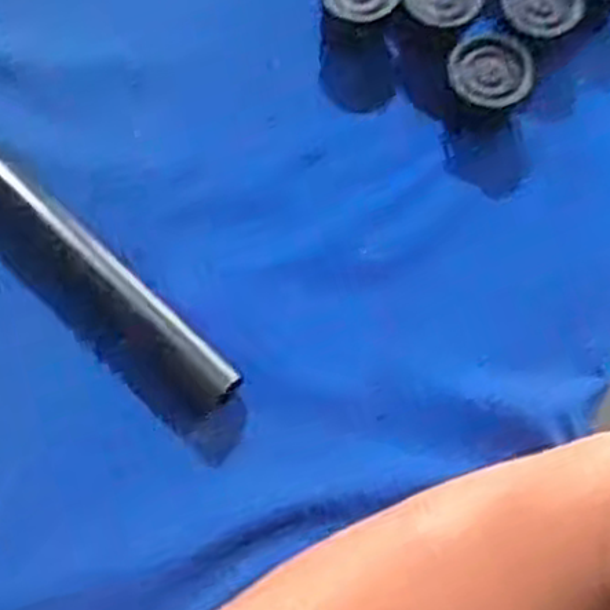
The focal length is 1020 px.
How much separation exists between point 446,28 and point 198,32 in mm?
119

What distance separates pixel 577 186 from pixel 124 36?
8.80 inches

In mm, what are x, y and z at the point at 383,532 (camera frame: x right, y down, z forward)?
(26, 76, 350)

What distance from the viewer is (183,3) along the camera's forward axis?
0.486 metres

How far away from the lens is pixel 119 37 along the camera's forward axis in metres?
0.487

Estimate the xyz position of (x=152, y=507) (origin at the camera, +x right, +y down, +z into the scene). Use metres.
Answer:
(-0.061, 0.080, 0.404)

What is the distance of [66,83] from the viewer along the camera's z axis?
0.480 metres

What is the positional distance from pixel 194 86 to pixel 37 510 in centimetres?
21.0

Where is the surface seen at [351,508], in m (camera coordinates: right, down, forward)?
(0.018, 0.082, 0.419)

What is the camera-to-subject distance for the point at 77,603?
0.396 metres

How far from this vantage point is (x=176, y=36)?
1.590ft

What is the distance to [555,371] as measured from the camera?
1.434 ft

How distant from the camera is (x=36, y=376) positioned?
0.412m

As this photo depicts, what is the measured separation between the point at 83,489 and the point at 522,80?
251mm

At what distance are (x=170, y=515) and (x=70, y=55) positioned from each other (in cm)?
22.9

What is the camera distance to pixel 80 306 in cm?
41.4

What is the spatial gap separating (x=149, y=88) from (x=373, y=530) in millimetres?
242

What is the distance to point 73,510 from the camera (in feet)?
1.327
